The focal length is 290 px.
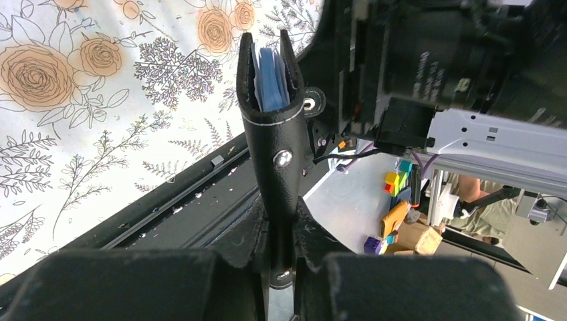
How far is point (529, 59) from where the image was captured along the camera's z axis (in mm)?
126

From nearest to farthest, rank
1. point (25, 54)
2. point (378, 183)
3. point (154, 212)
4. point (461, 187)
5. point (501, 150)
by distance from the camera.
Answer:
1. point (25, 54)
2. point (154, 212)
3. point (501, 150)
4. point (378, 183)
5. point (461, 187)

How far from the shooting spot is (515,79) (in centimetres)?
13.5

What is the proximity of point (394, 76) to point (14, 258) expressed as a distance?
0.276 m

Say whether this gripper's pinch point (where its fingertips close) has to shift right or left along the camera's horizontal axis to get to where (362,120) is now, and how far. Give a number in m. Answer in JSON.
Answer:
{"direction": "right", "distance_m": 0.054}

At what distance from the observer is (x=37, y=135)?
189 mm

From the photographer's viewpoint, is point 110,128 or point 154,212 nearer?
point 110,128

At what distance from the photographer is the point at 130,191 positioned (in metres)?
0.245

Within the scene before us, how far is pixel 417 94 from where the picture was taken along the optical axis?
0.168 meters

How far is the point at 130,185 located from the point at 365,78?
0.678ft

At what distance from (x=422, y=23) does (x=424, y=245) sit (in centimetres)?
339.7

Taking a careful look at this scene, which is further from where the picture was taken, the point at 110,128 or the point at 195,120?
the point at 195,120

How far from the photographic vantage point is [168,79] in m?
0.248

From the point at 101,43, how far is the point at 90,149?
7.8 cm

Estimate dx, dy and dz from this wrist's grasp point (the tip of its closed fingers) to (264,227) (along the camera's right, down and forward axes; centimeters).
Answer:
(-0.5, 0.3, -5.2)

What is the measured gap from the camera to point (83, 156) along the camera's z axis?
0.212m

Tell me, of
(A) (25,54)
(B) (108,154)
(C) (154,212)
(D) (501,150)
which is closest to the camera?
(A) (25,54)

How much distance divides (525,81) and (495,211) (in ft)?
4.534

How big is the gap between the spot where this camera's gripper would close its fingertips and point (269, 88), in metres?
0.077

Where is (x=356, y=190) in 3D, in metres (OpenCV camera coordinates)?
(0.150, 0.056, 0.609)

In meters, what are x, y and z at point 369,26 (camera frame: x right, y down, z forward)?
(0.044, -0.071, 0.148)

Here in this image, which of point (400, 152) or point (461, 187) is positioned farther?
point (461, 187)

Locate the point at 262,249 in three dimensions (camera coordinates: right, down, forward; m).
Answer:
(-0.006, 0.024, 0.079)

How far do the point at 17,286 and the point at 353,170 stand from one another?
0.501 meters

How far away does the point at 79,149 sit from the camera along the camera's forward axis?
0.687 feet

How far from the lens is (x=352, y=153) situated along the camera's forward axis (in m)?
0.549

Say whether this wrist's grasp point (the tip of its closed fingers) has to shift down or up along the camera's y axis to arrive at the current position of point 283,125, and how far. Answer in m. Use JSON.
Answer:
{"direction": "up", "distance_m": 0.029}
